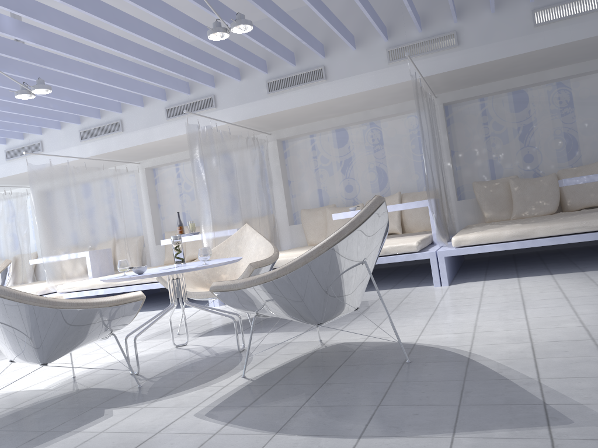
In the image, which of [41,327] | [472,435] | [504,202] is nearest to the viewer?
[472,435]

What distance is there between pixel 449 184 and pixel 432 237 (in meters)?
1.22

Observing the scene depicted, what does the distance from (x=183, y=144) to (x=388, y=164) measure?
2.76 m

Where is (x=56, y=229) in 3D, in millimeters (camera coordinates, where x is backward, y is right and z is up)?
(-6246, -2919, -67)

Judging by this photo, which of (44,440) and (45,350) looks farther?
(45,350)

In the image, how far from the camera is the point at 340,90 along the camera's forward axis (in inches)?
221

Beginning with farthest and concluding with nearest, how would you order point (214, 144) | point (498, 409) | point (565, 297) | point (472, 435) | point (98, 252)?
point (98, 252) → point (214, 144) → point (565, 297) → point (498, 409) → point (472, 435)

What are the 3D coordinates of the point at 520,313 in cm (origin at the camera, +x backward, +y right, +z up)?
(-293, 125, -51)

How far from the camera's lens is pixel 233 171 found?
19.1 feet

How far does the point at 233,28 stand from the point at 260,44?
991 millimetres

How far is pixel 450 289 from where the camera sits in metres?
4.11

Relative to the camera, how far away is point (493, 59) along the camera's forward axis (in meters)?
5.05

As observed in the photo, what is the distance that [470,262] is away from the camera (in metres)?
5.78

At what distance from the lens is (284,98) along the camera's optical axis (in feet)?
19.3

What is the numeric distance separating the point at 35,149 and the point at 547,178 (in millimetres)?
6625

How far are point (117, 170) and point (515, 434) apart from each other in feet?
22.6

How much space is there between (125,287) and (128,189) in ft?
7.95

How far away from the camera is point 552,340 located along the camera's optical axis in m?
2.32

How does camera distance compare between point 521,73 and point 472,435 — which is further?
point 521,73

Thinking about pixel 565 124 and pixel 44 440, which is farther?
pixel 565 124

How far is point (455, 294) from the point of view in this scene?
3864 mm

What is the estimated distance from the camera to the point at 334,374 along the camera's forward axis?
2.28m

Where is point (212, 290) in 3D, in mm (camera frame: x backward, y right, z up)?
(-2376, -398, -304)
